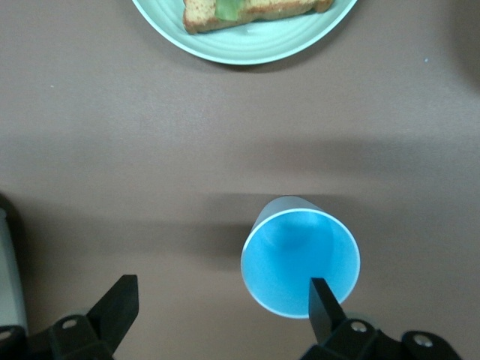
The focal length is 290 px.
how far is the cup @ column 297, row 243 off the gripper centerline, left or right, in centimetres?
I'd say 6.1 cm to the right.
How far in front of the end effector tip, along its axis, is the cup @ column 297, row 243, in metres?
Looks like 0.107 m.
